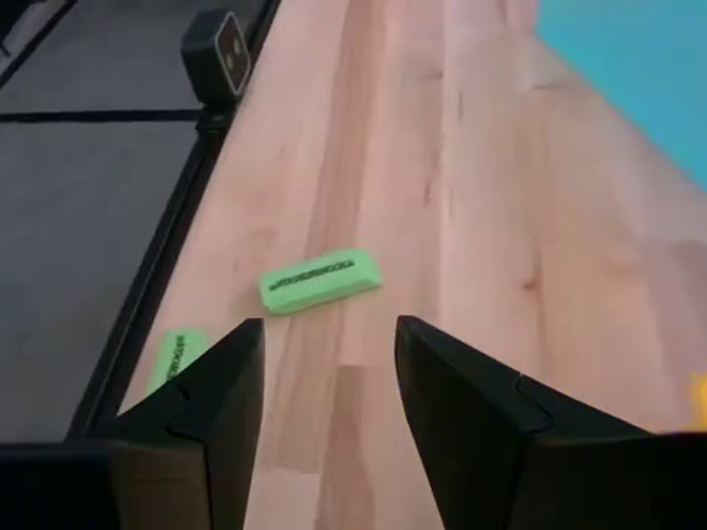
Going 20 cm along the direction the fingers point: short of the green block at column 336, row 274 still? nope
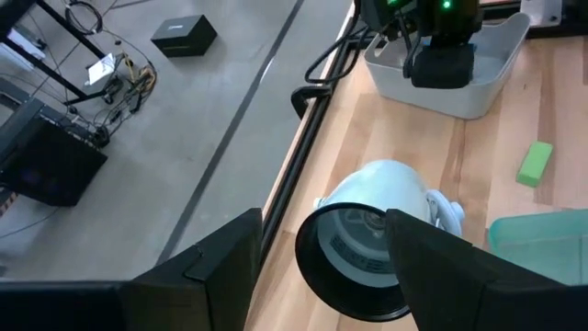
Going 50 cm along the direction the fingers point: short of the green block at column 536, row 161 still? nope
